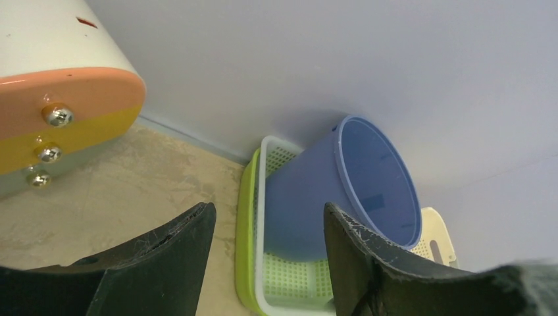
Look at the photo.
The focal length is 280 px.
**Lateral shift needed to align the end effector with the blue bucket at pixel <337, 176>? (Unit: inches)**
Looks like 3.6 in to the right.

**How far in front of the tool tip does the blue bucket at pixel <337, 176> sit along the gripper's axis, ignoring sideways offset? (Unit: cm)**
18.8 cm.

